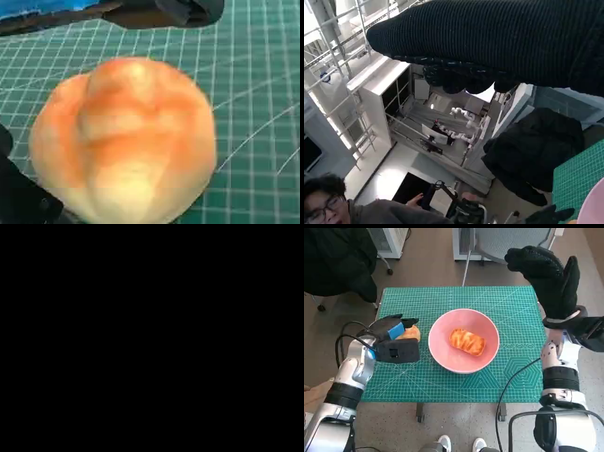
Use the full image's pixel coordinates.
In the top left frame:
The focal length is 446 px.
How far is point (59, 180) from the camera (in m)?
0.172
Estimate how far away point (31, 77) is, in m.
0.267
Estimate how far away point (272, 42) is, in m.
0.256
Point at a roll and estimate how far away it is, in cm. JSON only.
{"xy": [124, 143], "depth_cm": 16.3}
